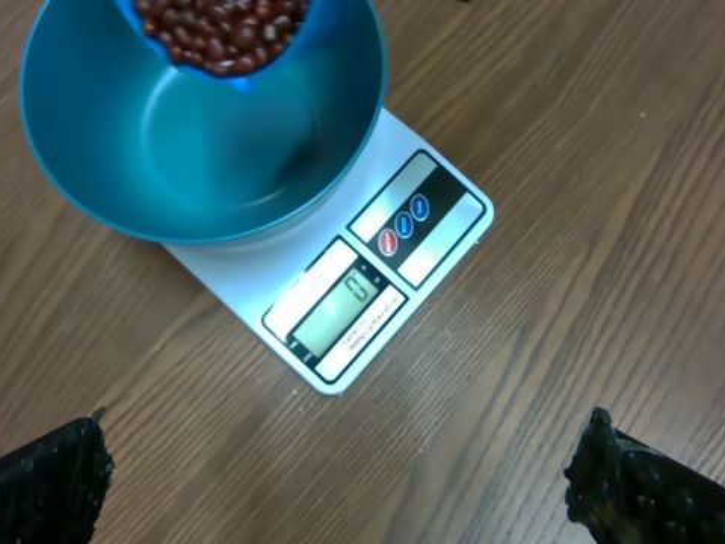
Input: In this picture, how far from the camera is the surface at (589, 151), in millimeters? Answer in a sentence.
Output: The distance from the camera to the surface at (589, 151) is 322 mm.
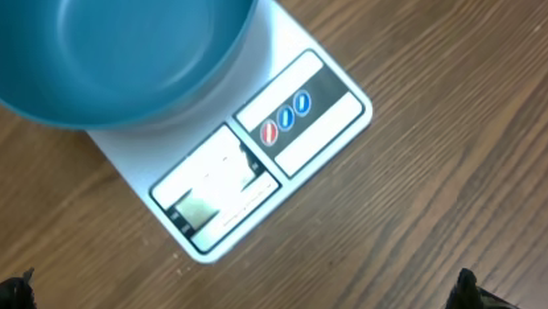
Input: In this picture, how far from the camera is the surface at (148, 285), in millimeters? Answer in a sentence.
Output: The distance from the camera to the surface at (148, 285) is 284 mm.
